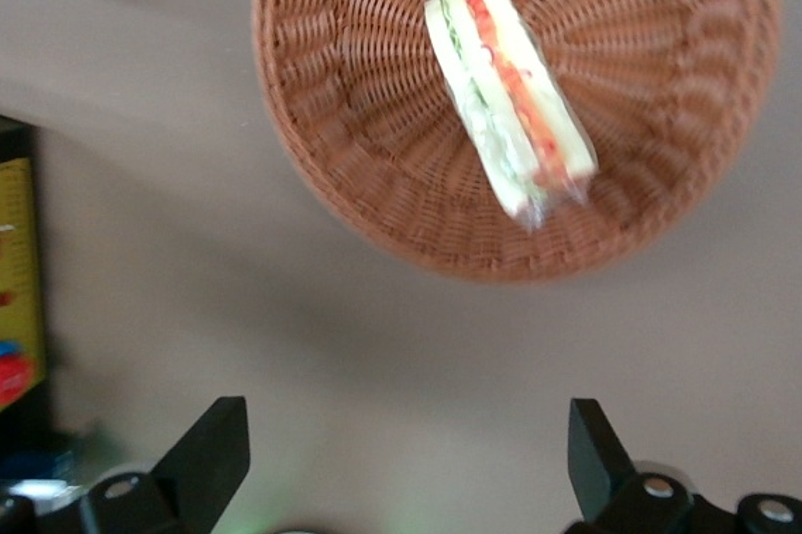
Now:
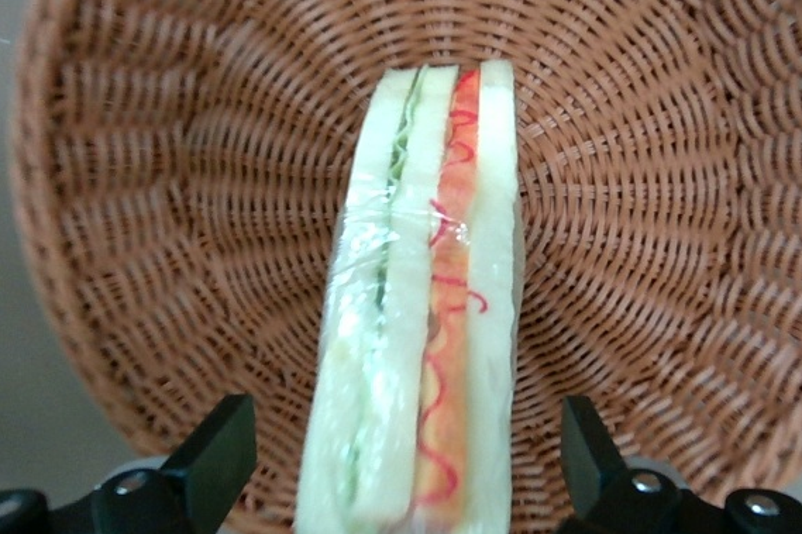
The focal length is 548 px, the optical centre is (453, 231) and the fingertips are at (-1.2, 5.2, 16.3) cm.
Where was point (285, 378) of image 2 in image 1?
[476, 205]
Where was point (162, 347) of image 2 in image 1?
[405, 219]
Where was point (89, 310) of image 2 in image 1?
[364, 214]
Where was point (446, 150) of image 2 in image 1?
[475, 20]
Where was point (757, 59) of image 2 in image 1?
out of view
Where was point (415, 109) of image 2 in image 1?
[448, 11]
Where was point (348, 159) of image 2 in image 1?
[435, 63]
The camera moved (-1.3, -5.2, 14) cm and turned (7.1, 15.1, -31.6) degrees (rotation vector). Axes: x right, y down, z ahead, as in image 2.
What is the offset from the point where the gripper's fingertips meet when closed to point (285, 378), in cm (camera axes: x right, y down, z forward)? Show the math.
Same point in image 1: (476, 205)
Lens distortion: small
Corrected for the turn = (476, 205) rotated by (-7.1, -15.1, 31.6) degrees = (329, 247)
Disparity in y = 247 - 378 = -131 px
Pixels from centre = 247 - 231 = 16 px
Depth = (focal length * move down - pixels from centre * move ahead) / disparity = (548 * (-5.2) - 16 * 14) / (-131) = (-2849.6 - 224) / (-131) = -3073.6 / (-131) = 23.5 cm
Right of the camera = (x - centre x) * depth / focal length = (285 - 453) * 23.5 / 548 = -7.2 cm
Down from the camera = (y - centre y) * depth / focal length = (378 - 231) * 23.5 / 548 = 6.3 cm
From the fingertips = (right, down, depth) - fingertips = (-7.2, 6.3, 23.5) - (-1.2, 5.2, 16.3) = (-6.0, 1.1, 7.2) cm
Between the fingers? no
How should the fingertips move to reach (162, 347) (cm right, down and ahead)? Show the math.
Same point in image 1: (405, 219)
Lens distortion: small
Corrected for the turn = (405, 219) rotated by (-7.1, -15.1, 31.6) degrees = (255, 220)
Disparity in y = 220 - 347 = -127 px
Pixels from centre = 220 - 231 = -11 px
Depth = (focal length * move down - pixels from centre * move ahead) / disparity = (548 * (-5.2) - (-11) * 14) / (-127) = (-2849.6 - (-154)) / (-127) = -2695.6 / (-127) = 21.2 cm
Right of the camera = (x - centre x) * depth / focal length = (162 - 453) * 21.2 / 548 = -11.3 cm
Down from the camera = (y - centre y) * depth / focal length = (347 - 231) * 21.2 / 548 = 4.5 cm
From the fingertips = (right, down, depth) - fingertips = (-11.3, 4.5, 21.2) - (-1.2, 5.2, 16.3) = (-10.1, -0.7, 4.9) cm
Between the fingers? no
